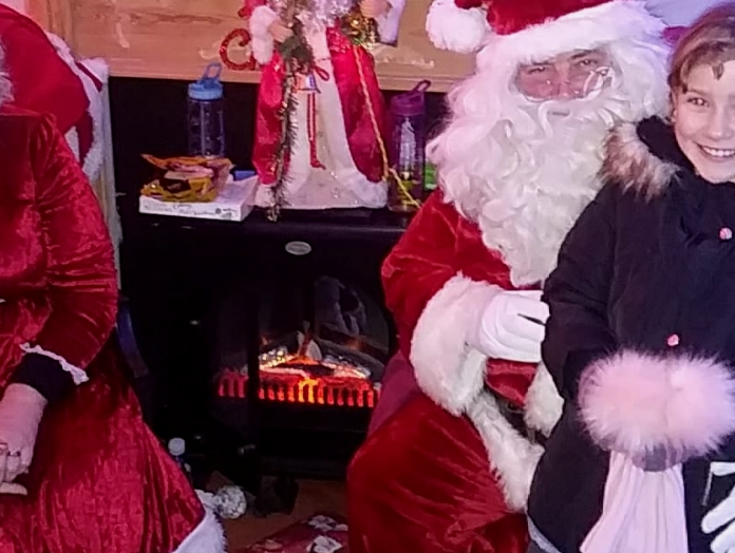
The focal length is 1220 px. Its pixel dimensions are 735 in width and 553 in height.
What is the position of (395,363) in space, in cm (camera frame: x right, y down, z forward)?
(5, 17, 232)

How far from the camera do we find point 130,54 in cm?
285

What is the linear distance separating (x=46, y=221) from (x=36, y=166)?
10cm

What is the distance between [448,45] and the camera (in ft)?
6.79

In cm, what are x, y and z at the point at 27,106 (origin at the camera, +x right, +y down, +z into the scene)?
(-67, -33, 242)

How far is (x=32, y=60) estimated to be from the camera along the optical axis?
2448mm

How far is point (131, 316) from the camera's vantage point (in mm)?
2742

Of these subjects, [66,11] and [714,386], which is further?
[66,11]

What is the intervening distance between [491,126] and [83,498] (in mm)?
889

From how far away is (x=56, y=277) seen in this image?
2177 millimetres

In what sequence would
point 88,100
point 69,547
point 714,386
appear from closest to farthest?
1. point 714,386
2. point 69,547
3. point 88,100

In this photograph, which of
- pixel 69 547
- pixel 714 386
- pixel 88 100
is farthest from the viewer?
pixel 88 100

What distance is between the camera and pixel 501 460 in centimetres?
193

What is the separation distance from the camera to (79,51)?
2890mm

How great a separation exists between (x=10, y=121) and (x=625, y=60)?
3.57 ft

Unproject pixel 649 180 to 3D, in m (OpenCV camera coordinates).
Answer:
(0.36, -0.12, 1.54)

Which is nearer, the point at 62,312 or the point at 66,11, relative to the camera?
the point at 62,312

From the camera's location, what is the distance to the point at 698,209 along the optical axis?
1502 millimetres

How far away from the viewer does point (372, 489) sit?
2010 mm

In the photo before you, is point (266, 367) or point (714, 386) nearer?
point (714, 386)

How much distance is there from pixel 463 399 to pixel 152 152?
1294 millimetres

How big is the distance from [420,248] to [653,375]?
717mm

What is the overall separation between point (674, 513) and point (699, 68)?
21.8 inches
